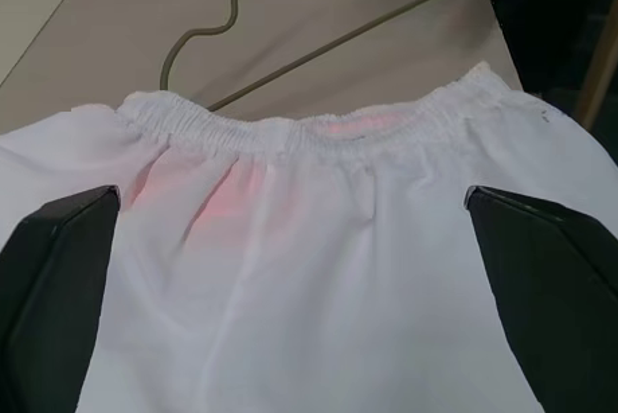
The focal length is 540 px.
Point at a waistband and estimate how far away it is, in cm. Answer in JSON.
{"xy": [370, 129], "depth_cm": 31.0}
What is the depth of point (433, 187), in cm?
26.4
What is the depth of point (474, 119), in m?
0.284
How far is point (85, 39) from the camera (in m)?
0.455
